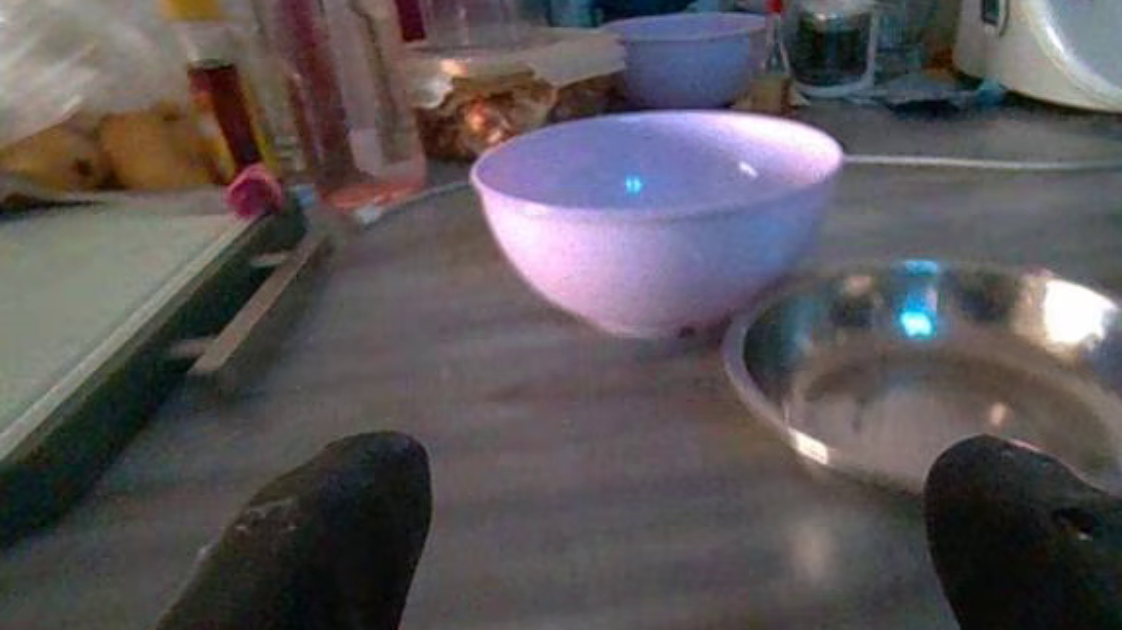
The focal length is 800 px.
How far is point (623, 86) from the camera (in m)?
0.626
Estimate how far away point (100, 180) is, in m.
0.448
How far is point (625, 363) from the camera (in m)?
0.312
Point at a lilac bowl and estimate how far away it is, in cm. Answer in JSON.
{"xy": [652, 219], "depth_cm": 25.6}
